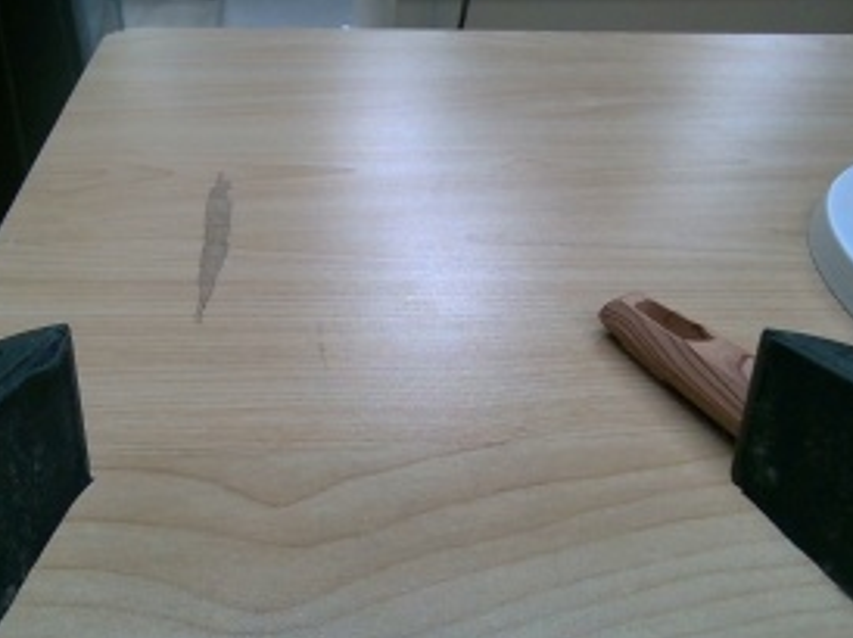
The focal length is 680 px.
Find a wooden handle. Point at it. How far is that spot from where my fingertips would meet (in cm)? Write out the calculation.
Where the fingertips would meet: at (399, 354), depth ≈ 11.2 cm
Wooden handle: at (689, 359), depth ≈ 17.5 cm
Ahead = object depth - fingertip depth = 17.5 - 11.2 = 6.3 cm
Right of the fingertips ≈ 8.1 cm
Down from the fingertips ≈ 0.2 cm
Distance = sqrt(ahead^2 + right^2 + down^2) = sqrt(6.3^2 + 8.1^2 + 0.2^2) = 10.3 cm
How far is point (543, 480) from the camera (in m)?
0.158
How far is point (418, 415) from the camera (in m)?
0.173
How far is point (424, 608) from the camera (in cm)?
13.3
